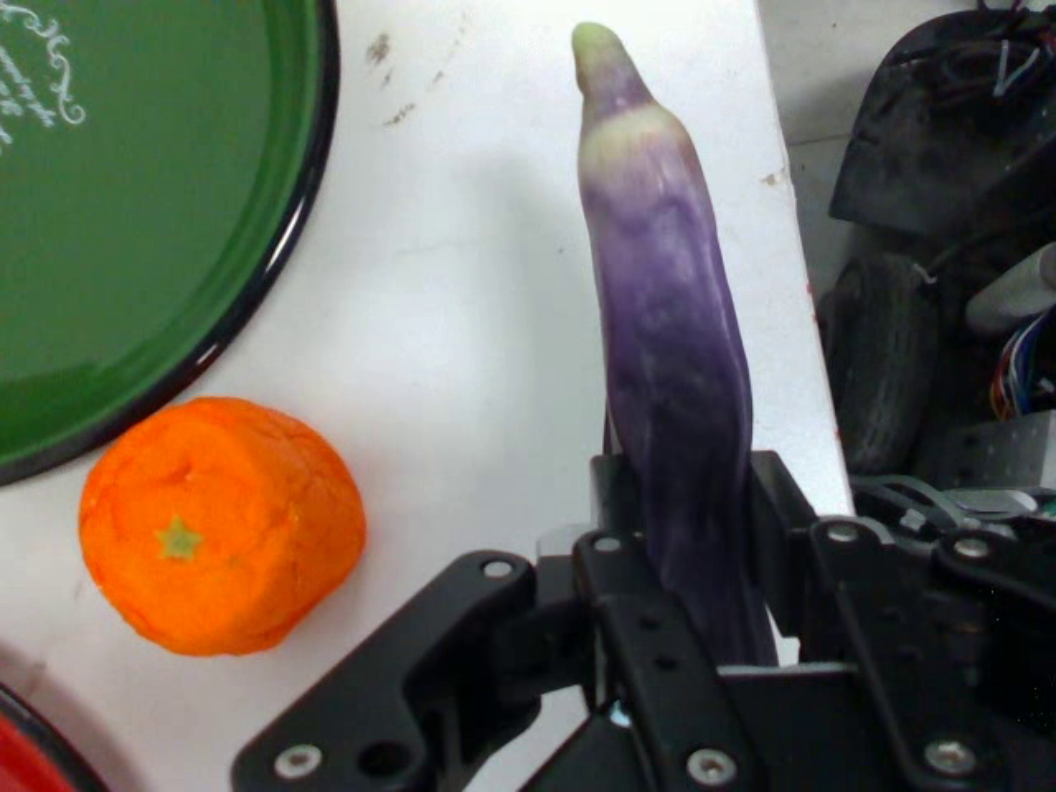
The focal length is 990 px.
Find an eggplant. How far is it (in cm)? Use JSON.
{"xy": [669, 348], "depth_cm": 18.7}
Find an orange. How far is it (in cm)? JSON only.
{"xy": [220, 525], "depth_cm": 22.5}
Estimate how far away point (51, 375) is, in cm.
27.5
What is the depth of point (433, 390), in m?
0.28
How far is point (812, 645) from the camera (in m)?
0.14
